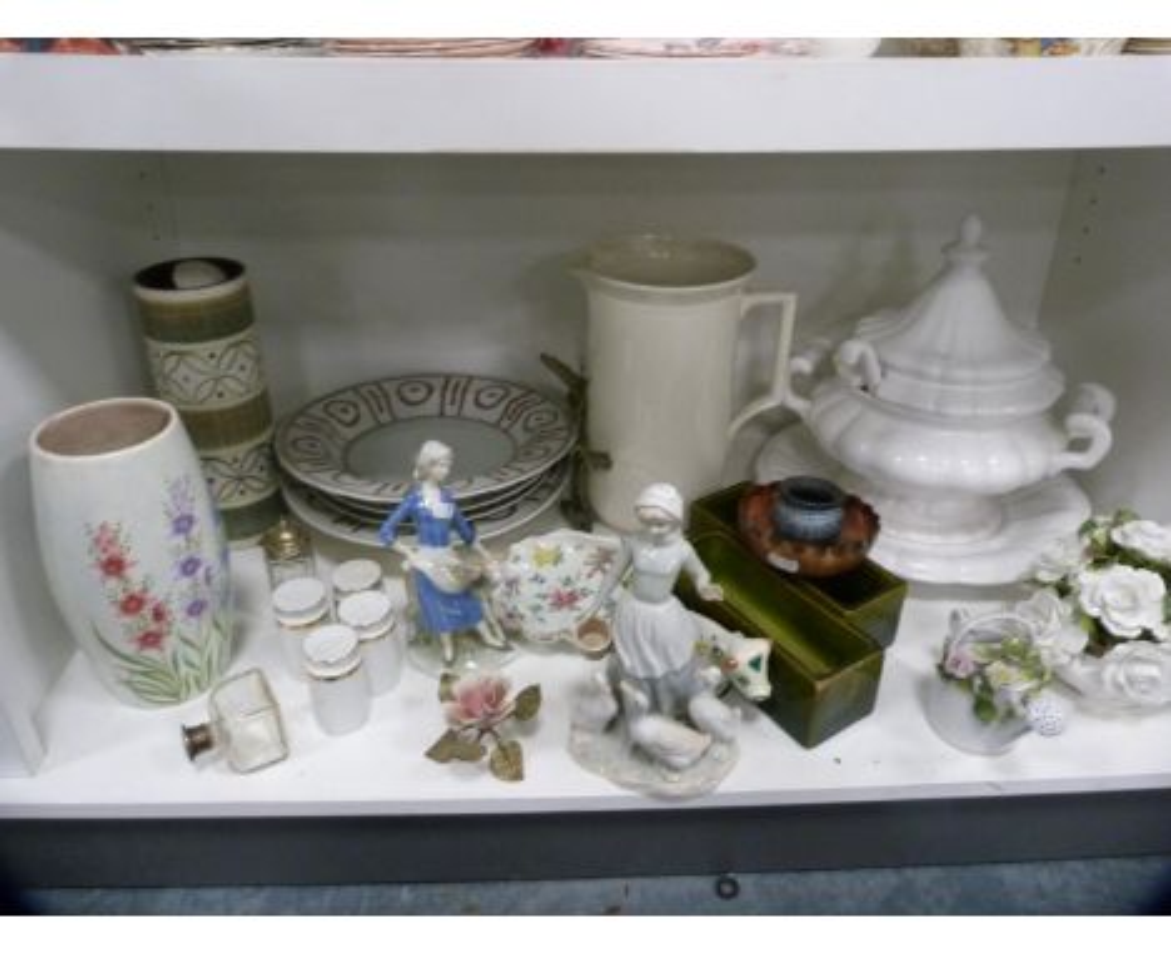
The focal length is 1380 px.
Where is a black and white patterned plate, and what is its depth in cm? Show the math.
Pixel: (414, 416)
Edge pixels: (276, 446), (574, 426)
Apparent span = sqrt((574 - 276)^2 + (446 - 426)^2) = 299 px
True span ≈ 30.0 cm
Depth = focal length * true span / apparent span = 1380 * 30.0 / 299 = 138.5 cm
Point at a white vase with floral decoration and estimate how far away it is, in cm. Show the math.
Pixel: (133, 549)
Edge pixels: (91, 404), (178, 701)
Apparent span = sqrt((178 - 91)^2 + (701 - 404)^2) = 309 px
True span ≈ 25.0 cm
Depth = focal length * true span / apparent span = 1380 * 25.0 / 309 = 111.7 cm
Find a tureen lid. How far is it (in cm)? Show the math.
Pixel: (962, 344)
Edge pixels: (887, 311), (1052, 404)
Apparent span = sqrt((1052 - 887)^2 + (404 - 311)^2) = 189 px
True span ≈ 16.7 cm
Depth = focal length * true span / apparent span = 1380 * 16.7 / 189 = 121.9 cm
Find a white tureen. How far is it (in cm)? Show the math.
Pixel: (957, 429)
Edge pixels: (912, 304), (1012, 579)
Apparent span = sqrt((1012 - 912)^2 + (579 - 304)^2) = 293 px
True span ≈ 26.0 cm
Depth = focal length * true span / apparent span = 1380 * 26.0 / 293 = 122.5 cm
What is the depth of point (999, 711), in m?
1.113
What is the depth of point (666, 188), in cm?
137.9
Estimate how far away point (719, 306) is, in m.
1.226
